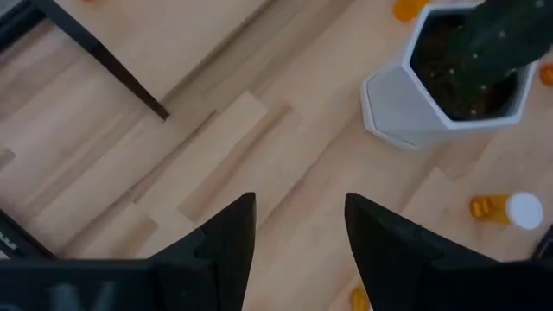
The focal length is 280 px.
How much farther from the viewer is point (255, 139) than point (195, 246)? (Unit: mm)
314
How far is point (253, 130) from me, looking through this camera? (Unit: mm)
379
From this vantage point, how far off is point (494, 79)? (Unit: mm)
244
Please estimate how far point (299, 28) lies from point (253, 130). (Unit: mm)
166
